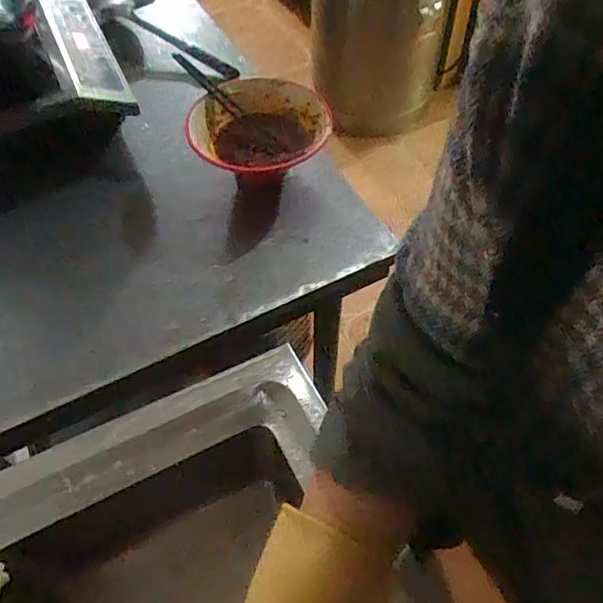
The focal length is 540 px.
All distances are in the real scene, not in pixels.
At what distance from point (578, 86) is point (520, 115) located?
0.02 meters

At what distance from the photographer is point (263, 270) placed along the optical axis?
0.70 metres

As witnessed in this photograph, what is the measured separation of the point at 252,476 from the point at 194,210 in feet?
1.41

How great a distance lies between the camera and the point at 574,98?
0.652 ft

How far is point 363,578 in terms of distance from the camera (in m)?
0.37

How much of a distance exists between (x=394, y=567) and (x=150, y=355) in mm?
377

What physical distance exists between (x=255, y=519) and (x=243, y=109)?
0.58 metres

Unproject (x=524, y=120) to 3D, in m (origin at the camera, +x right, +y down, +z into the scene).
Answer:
(0.085, -0.069, 0.207)

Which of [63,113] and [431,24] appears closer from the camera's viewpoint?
[63,113]

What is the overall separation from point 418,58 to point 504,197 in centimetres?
187.9

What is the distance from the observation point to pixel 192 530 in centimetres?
72.5

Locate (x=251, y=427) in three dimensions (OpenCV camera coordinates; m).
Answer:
(-0.057, 0.143, 0.617)

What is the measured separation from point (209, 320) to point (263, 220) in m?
0.19

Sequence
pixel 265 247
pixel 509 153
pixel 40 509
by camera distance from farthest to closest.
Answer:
pixel 265 247, pixel 40 509, pixel 509 153

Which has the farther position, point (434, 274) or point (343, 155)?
point (343, 155)

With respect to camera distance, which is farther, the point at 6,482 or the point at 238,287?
the point at 238,287

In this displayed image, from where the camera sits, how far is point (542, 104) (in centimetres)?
20.4

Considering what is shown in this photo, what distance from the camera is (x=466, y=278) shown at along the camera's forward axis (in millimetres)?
273

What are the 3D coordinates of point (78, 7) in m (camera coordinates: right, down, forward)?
(-0.380, -0.501, 0.925)

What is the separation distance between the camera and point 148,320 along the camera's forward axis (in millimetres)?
651

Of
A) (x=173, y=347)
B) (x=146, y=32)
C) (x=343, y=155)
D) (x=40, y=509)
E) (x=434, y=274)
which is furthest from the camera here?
(x=343, y=155)

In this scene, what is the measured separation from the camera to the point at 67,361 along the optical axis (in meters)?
0.62

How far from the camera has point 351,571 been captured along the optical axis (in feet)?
1.21
